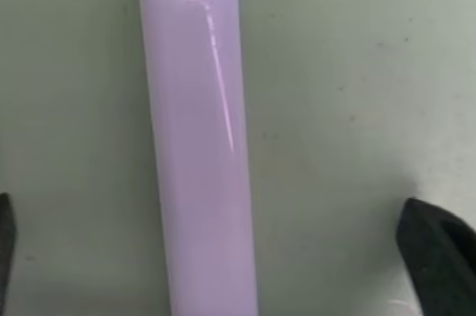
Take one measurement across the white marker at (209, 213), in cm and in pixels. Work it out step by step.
True size ≈ 1.6 cm
Edges: (161, 218), (251, 210)
Size in the image = √((251 - 161)² + (218 - 210)²) = 90 px
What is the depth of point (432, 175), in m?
0.127
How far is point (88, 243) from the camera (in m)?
0.130
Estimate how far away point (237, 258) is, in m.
0.117
